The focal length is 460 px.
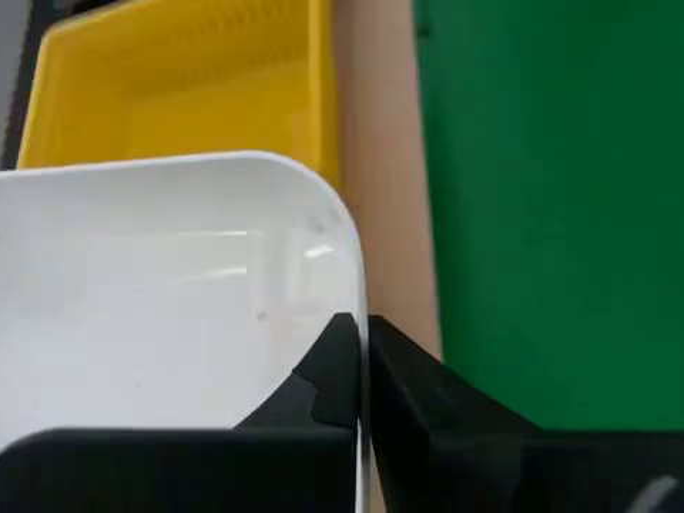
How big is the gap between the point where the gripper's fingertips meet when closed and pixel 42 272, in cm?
13.2

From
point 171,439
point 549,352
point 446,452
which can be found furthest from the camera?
point 549,352

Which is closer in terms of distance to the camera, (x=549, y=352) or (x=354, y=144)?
(x=354, y=144)

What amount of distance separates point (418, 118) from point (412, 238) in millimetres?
61

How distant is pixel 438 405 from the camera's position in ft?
0.213

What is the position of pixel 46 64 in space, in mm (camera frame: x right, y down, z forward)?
(-184, -119, 275)

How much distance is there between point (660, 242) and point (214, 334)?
0.305 m

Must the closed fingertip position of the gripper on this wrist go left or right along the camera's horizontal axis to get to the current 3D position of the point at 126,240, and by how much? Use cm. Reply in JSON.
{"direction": "left", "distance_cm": 8.2}

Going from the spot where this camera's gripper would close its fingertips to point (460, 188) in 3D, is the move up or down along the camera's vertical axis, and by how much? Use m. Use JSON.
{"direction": "up", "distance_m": 0.073}

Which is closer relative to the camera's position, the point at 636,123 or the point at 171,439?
the point at 171,439

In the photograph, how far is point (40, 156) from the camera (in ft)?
0.871

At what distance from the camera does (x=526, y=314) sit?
330 millimetres

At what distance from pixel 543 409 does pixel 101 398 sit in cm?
27.1

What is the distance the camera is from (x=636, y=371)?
0.986ft

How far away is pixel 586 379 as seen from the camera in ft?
1.009

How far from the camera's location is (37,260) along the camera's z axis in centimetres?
16.8

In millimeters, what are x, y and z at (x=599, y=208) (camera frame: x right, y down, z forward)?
(181, -34, 334)

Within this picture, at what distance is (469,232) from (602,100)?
13.9 cm

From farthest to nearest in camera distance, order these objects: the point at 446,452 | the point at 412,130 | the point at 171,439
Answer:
1. the point at 412,130
2. the point at 446,452
3. the point at 171,439

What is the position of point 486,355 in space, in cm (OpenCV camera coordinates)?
(10.2, 7.0, 33.0)

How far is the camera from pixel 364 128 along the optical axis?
0.761ft

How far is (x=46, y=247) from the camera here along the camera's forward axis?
16.7 cm

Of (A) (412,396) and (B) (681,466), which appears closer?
(B) (681,466)

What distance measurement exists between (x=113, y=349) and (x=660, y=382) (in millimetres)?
315

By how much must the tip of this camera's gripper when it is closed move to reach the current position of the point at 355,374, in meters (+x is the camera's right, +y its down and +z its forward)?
(-0.002, -0.001, -0.033)

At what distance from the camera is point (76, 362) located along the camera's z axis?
16.2 centimetres

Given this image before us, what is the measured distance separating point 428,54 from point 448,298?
0.715 feet
